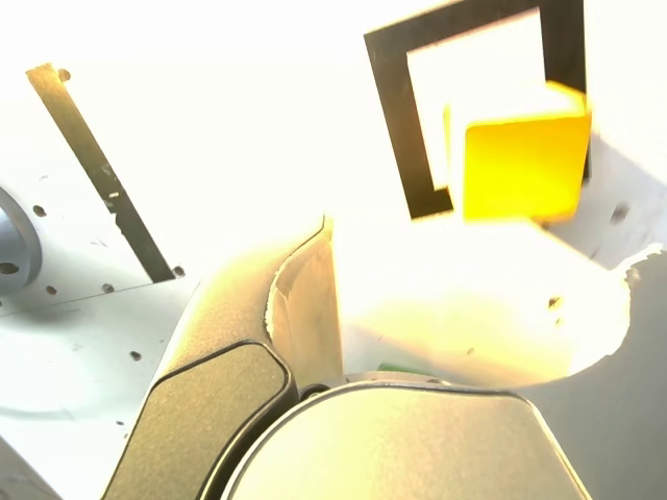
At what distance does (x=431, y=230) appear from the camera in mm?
244

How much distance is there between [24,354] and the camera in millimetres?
357

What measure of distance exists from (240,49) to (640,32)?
189mm

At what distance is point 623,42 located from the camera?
185mm

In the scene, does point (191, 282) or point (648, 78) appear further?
point (191, 282)

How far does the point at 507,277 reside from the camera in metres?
0.252

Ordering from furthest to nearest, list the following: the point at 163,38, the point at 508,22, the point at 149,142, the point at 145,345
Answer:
the point at 145,345, the point at 149,142, the point at 163,38, the point at 508,22

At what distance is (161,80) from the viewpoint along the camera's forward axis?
0.224 m

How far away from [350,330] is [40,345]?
0.895 feet

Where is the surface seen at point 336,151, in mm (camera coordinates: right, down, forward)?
(3, -56, 229)

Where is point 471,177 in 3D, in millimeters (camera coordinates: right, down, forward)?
(49, -26, 142)

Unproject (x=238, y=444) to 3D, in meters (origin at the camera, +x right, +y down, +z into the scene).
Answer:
(-0.014, 0.029, 0.060)

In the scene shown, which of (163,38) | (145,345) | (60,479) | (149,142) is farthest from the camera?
(60,479)

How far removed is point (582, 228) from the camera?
0.229 metres

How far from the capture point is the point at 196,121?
23.2 centimetres

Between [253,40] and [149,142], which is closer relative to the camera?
[253,40]

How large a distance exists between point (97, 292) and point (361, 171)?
0.223 metres

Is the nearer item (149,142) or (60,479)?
(149,142)

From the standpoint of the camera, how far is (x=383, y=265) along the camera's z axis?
10.23 inches

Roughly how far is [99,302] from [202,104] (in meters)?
0.184

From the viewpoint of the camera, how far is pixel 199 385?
2.71 inches

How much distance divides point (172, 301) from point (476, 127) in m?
0.249

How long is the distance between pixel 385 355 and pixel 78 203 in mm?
237
